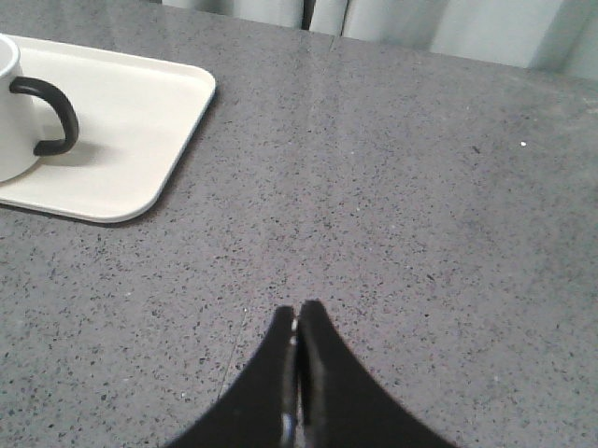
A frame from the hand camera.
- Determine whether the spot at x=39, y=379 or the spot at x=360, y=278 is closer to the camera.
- The spot at x=39, y=379 sits closer.
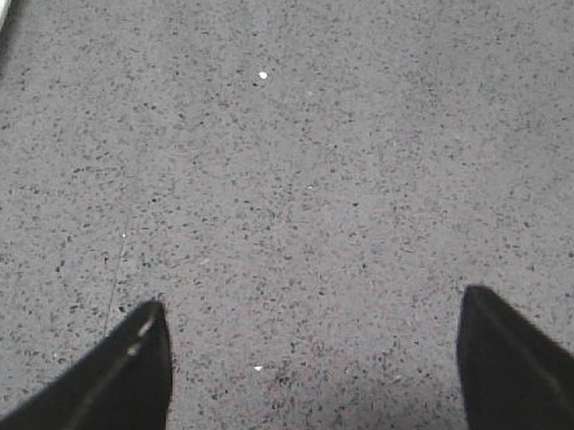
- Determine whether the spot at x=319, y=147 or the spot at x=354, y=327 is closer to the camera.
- The spot at x=354, y=327 sits closer.
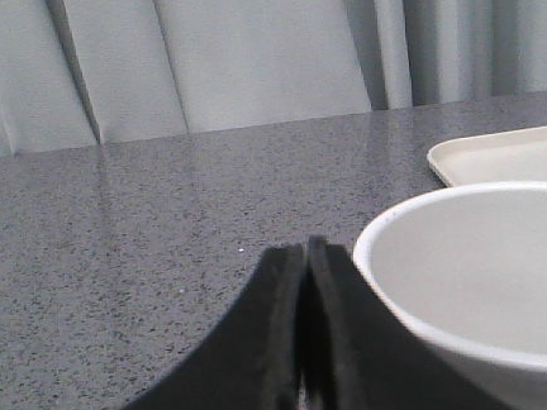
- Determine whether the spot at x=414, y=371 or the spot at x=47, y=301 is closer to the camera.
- The spot at x=414, y=371 sits closer.
